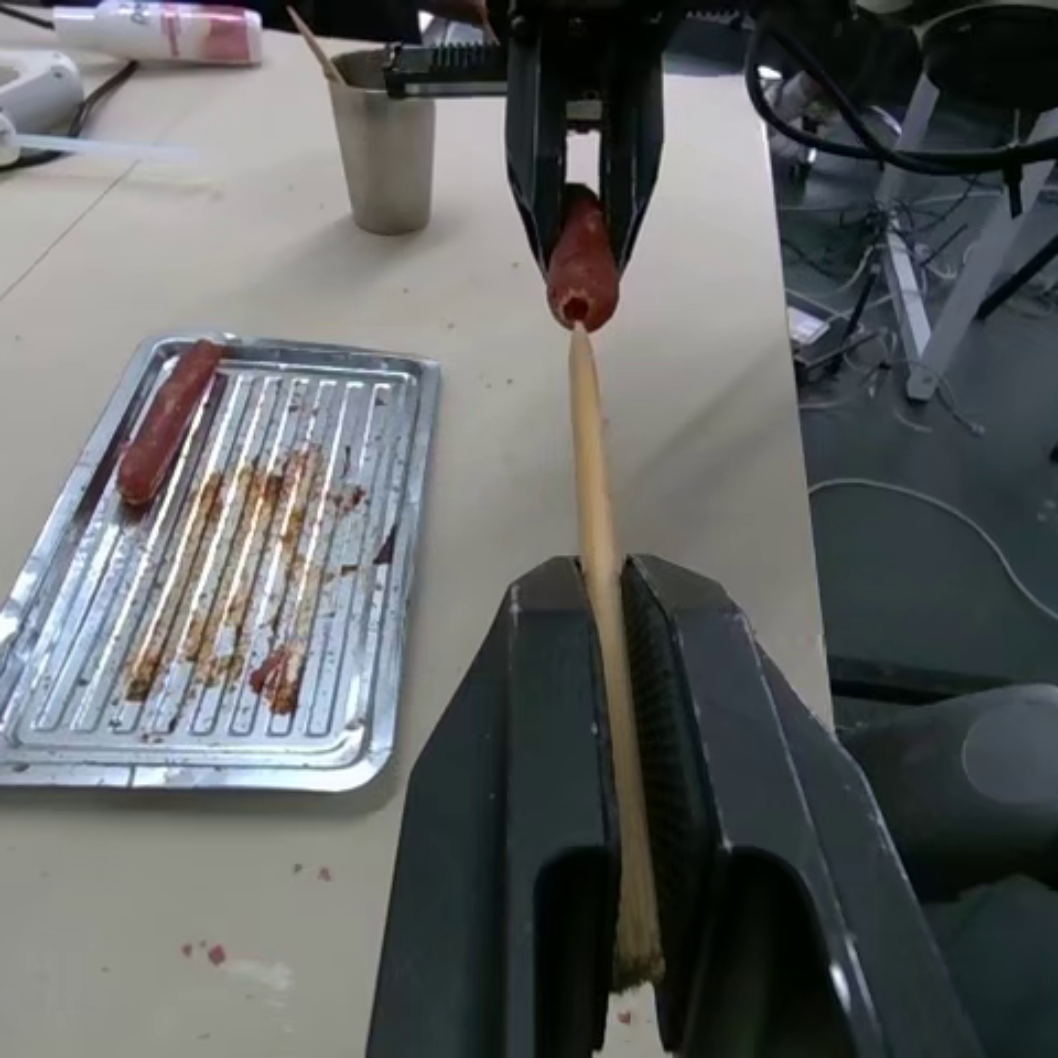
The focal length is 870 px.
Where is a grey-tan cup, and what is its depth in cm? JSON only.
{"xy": [384, 146], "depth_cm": 46.1}
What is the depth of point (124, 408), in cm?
37.1
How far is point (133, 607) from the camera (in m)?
0.298
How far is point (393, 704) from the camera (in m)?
0.274
